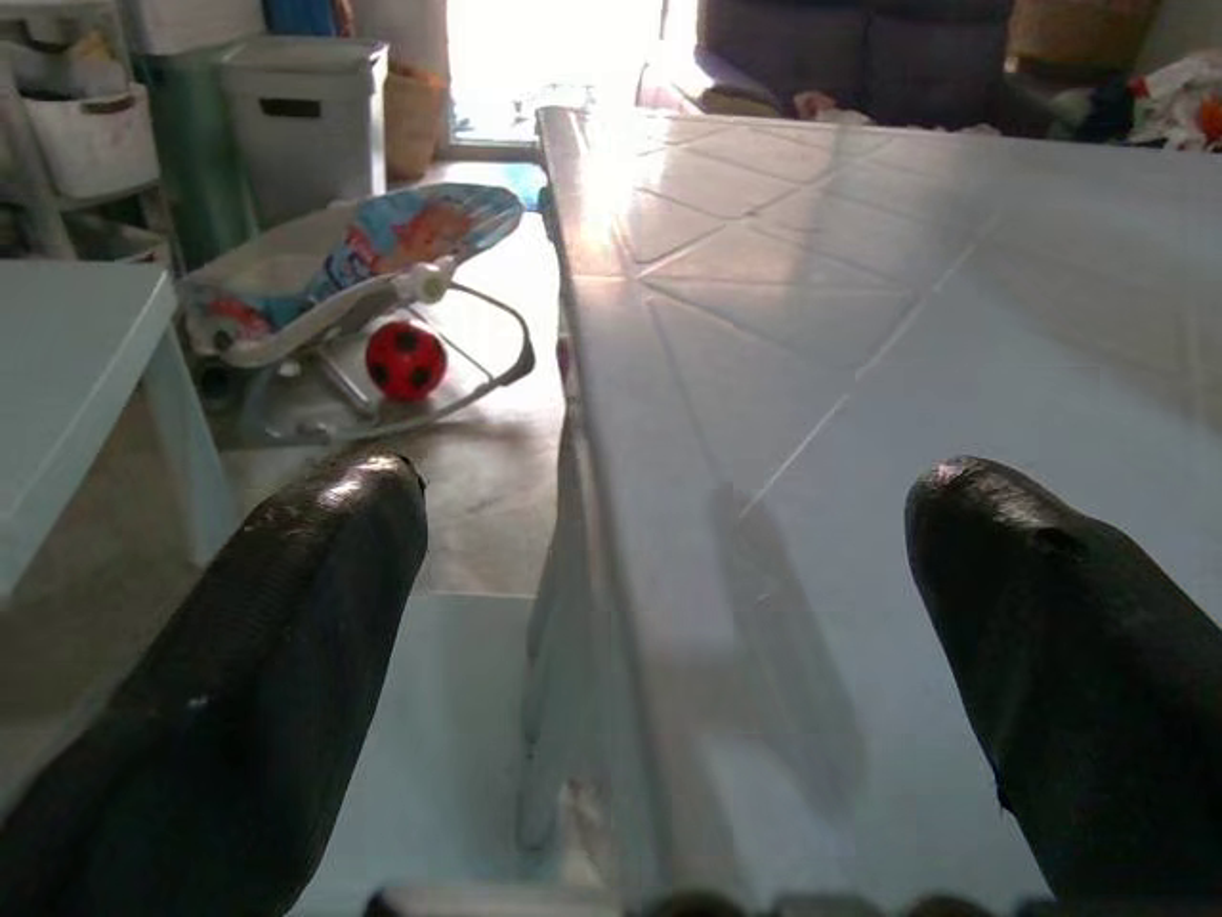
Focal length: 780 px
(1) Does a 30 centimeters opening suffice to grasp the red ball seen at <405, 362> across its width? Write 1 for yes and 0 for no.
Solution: 1
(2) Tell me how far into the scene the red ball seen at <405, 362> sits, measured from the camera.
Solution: 1.348 meters.
